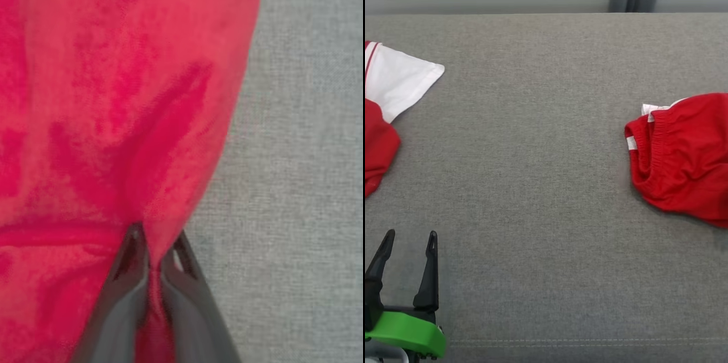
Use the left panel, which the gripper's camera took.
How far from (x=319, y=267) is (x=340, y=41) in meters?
0.099

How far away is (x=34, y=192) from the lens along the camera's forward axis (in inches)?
4.65

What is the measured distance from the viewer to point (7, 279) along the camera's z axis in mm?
119

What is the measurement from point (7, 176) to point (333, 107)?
0.139 metres

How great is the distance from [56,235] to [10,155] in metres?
0.037

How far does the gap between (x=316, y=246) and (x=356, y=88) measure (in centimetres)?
7.1

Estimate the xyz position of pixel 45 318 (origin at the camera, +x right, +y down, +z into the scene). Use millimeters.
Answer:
(-51, 52, 116)

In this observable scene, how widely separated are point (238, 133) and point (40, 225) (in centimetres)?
8.8

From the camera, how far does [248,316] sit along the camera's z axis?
13.0 centimetres

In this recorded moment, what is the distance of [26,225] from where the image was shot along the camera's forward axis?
0.123 meters

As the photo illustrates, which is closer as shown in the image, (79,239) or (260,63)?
(79,239)

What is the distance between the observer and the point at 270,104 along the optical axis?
0.145 metres

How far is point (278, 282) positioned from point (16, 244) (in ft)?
0.343

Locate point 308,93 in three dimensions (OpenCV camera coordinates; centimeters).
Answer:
(5.3, -3.7, 14.9)

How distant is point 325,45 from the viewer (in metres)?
0.155

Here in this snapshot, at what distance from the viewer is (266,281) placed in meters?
0.133

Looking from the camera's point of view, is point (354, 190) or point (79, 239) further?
point (354, 190)

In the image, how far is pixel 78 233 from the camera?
0.117 meters

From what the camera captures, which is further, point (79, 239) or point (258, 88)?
point (258, 88)

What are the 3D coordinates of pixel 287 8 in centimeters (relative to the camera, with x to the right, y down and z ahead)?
(4.6, -7.6, 15.6)

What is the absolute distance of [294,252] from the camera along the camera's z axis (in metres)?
0.136
